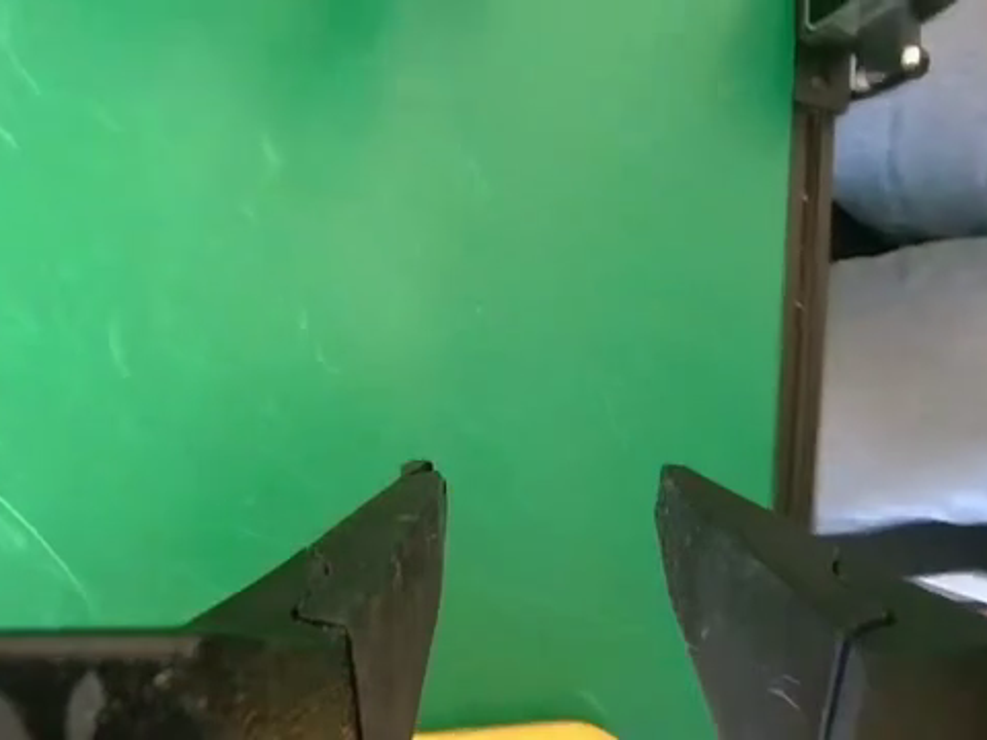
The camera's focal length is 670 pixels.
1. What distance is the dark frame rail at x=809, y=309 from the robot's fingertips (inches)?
7.9
